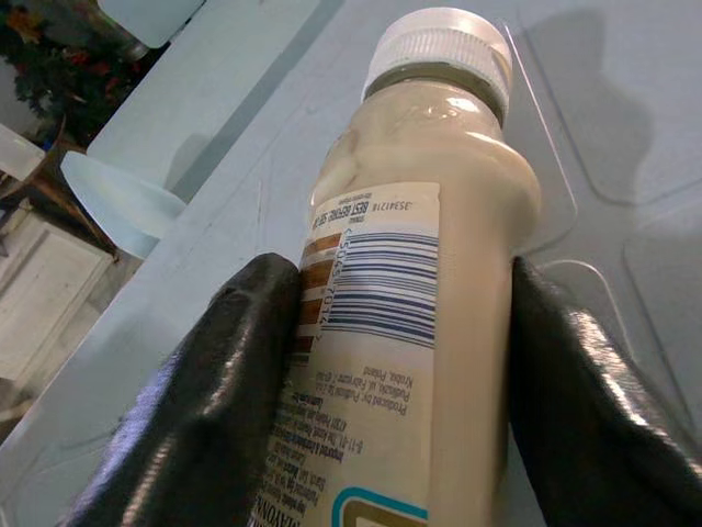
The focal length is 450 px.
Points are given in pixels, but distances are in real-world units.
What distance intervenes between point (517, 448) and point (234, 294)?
57 mm

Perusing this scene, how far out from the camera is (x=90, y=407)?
17.6 cm

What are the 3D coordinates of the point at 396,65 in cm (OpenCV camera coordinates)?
(1.1, -4.7, 10.8)

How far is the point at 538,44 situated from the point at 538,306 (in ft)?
0.354

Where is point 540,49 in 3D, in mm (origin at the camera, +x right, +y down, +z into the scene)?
(60, -67, 141)

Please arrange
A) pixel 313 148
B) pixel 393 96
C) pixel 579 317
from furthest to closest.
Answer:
pixel 313 148, pixel 393 96, pixel 579 317

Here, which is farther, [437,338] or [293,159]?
[293,159]

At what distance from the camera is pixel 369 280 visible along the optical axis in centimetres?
7.8

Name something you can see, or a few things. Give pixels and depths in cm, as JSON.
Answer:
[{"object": "white screw cap", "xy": [443, 53], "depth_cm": 10.4}]

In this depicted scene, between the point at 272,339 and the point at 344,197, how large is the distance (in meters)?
0.031

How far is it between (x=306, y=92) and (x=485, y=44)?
0.110 metres

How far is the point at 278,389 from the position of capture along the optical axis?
7.8 centimetres

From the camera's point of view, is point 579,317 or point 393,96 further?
point 393,96

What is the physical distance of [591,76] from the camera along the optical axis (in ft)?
0.413

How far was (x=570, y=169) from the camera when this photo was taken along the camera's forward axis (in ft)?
0.378

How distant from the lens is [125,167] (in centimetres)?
88.4

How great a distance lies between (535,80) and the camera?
13.6 cm

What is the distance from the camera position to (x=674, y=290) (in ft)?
0.293
